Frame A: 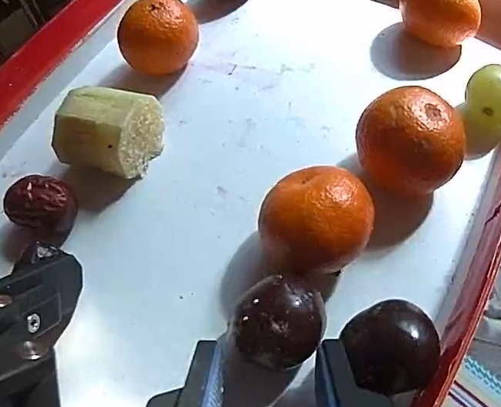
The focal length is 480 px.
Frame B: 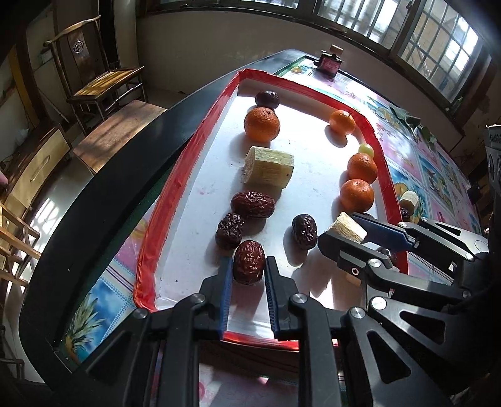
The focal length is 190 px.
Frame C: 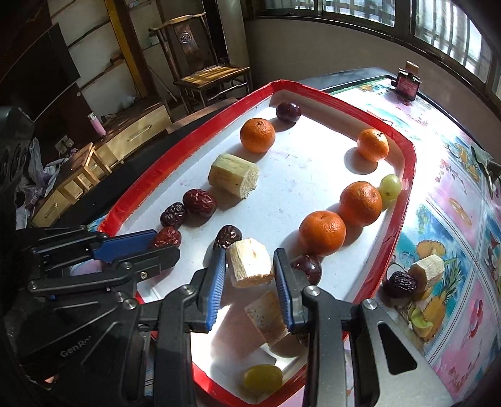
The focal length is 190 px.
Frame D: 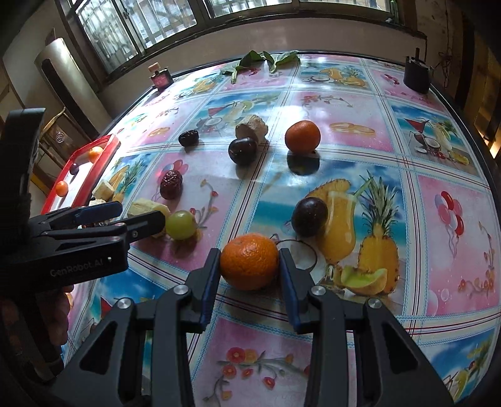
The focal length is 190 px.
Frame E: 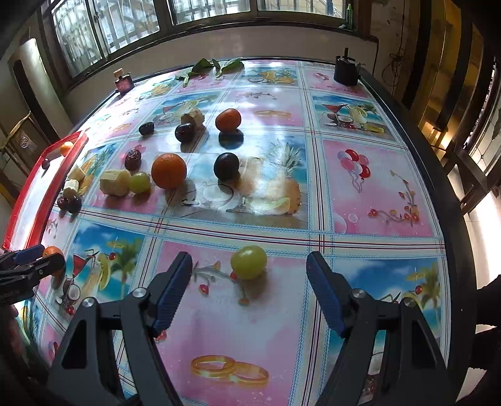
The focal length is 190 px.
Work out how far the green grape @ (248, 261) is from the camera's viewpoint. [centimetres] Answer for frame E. Looks like 12.7 cm.
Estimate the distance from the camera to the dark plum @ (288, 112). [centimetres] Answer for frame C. About 20.2 cm.
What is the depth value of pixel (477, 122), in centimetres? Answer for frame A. Its depth is about 16.8 cm.
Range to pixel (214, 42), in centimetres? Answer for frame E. The depth is 86.1 cm.
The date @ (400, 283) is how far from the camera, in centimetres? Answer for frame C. It's 10.4 cm away.
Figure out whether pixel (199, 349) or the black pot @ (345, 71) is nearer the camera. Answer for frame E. Pixel (199, 349), I think.
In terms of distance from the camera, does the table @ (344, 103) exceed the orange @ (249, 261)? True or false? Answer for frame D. True.
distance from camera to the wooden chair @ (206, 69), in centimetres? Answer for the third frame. It's 120.2 cm away.
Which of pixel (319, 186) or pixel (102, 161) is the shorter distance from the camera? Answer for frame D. Closer: pixel (319, 186)
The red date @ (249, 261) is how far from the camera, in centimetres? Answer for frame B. It's about 11.6 cm away.
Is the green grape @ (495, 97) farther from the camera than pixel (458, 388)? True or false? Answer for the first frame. True.
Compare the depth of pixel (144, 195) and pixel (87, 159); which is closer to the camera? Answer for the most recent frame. Pixel (144, 195) is closer to the camera.
